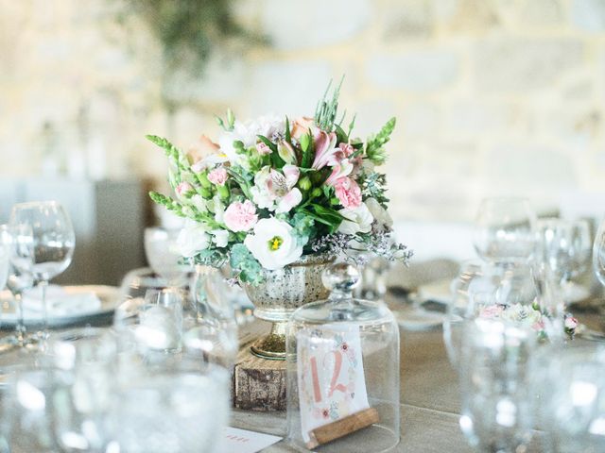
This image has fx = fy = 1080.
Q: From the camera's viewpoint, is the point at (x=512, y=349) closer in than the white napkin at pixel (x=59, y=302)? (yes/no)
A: Yes
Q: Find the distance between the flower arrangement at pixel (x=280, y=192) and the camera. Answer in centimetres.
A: Approx. 138.8 centimetres
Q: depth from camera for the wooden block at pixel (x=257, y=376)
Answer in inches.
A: Approx. 54.6 inches
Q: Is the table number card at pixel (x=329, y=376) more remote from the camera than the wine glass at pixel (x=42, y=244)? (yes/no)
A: No
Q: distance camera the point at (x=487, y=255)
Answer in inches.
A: Approx. 75.8 inches
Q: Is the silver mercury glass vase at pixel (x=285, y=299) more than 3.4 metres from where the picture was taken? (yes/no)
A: No
